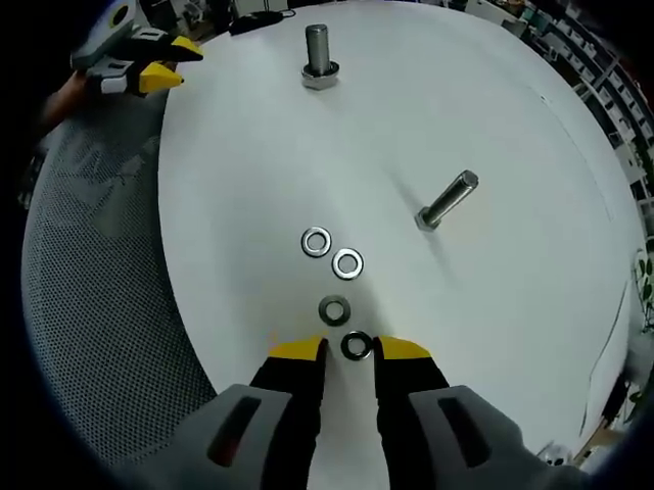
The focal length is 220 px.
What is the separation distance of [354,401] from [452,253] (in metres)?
0.119

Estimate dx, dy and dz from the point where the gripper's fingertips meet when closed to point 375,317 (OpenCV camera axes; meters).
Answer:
(0.010, -0.010, -0.002)

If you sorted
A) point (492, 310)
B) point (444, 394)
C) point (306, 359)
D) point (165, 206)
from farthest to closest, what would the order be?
point (165, 206), point (492, 310), point (306, 359), point (444, 394)

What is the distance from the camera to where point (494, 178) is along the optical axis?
0.481 feet

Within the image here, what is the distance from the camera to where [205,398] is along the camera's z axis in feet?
0.387

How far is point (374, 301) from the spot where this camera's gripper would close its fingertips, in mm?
22

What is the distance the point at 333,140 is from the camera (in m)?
0.154

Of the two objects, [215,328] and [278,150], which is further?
[278,150]

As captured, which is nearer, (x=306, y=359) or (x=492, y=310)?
(x=306, y=359)

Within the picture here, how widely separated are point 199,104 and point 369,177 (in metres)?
0.229

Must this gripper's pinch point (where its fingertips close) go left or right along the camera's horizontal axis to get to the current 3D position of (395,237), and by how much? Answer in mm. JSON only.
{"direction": "right", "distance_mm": 24}

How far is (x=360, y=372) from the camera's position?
4.65 inches

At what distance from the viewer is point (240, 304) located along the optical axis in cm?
12.8

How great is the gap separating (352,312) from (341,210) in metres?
0.066

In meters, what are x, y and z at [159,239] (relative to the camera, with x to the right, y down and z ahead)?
(-0.163, -0.004, 0.143)

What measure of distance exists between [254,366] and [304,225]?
0.337 feet

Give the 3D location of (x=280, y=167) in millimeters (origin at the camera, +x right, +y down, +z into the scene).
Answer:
(-45, -57, 150)

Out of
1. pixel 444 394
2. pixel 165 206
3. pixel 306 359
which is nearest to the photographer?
pixel 444 394

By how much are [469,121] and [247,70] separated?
26.7 cm

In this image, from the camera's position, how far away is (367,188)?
0.145m

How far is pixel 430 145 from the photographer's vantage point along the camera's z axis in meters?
0.153

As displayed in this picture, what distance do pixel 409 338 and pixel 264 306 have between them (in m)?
0.095

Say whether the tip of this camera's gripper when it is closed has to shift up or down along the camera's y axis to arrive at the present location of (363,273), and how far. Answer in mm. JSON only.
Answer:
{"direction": "up", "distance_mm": 37}

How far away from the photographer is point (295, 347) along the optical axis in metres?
0.093

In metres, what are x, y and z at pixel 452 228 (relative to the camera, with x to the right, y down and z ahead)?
(0.078, -0.011, 0.137)

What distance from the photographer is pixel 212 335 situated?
0.123 meters
